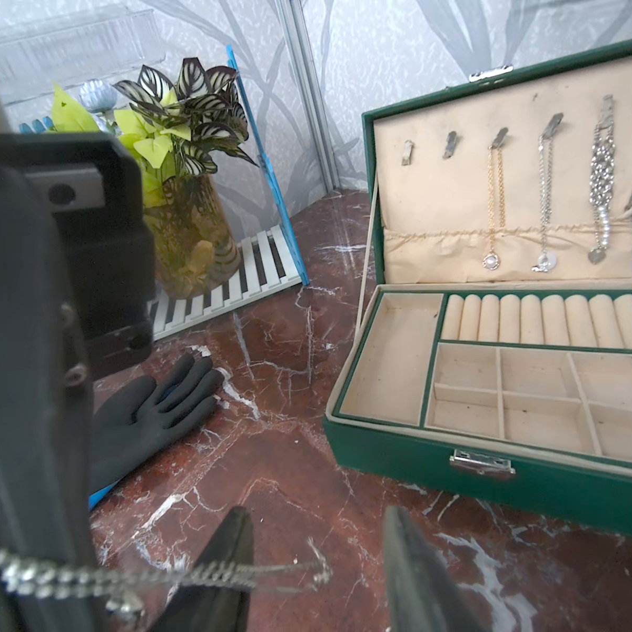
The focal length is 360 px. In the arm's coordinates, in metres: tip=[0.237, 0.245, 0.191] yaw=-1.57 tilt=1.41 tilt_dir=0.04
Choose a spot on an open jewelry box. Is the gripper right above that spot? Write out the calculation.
Open jewelry box: pixel (527, 492)
Where the gripper would land: below the image
Offset right in the image ≈ 0.096 m
Offset up in the image ≈ 0.080 m
Image right, in the arm's axes = (cos(yaw), sin(yaw)) = (cos(-1.57), sin(-1.57)) = (0.001, -1.000)
Image up, in the arm's axes = (-sin(yaw), cos(yaw)) = (1.000, 0.001)
Move = offset right × image right + offset up × image up = 0.096 × (0.001, -1.000) + 0.080 × (1.000, 0.001) = (0.080, -0.096) m
New position = tip + move = (0.237, 0.245) + (0.080, -0.096) = (0.317, 0.149) m
Distance to move = √(0.080² + (-0.096)²) = 0.125 m
Lined up (within 0.02 m)? 0.125 ≥ 0.02, so no
